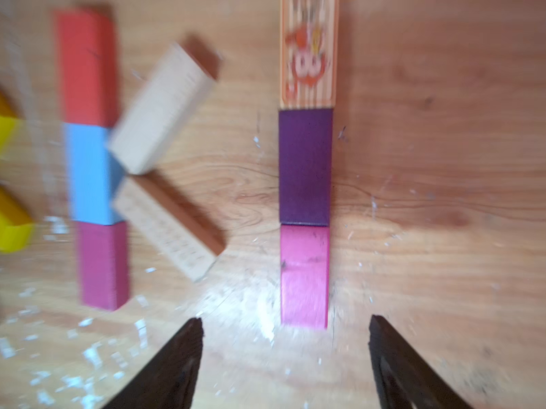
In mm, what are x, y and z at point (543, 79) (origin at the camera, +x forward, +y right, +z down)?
(104, 134, -57)

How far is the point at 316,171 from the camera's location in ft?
0.407

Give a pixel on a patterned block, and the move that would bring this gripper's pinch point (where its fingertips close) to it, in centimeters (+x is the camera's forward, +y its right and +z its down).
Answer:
(308, 53), offset (1.9, 1.2, -12.1)

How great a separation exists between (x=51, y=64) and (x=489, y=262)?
1.013 feet

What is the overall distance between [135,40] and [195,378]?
182 millimetres

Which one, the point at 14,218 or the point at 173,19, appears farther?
the point at 14,218

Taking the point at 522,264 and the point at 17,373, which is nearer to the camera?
the point at 522,264

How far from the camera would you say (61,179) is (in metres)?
0.186

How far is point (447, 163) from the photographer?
0.394ft

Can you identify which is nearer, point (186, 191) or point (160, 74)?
point (160, 74)

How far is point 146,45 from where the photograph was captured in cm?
15.0

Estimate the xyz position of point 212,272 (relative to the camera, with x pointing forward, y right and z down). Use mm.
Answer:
(168, -43, 45)

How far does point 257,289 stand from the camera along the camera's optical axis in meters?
0.162

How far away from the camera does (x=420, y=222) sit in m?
0.129

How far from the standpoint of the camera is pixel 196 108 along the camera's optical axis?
14.8 centimetres

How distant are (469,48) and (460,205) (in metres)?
0.076

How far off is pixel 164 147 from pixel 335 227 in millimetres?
121

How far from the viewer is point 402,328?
0.142m

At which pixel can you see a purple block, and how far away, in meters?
(304, 166), 0.125 meters
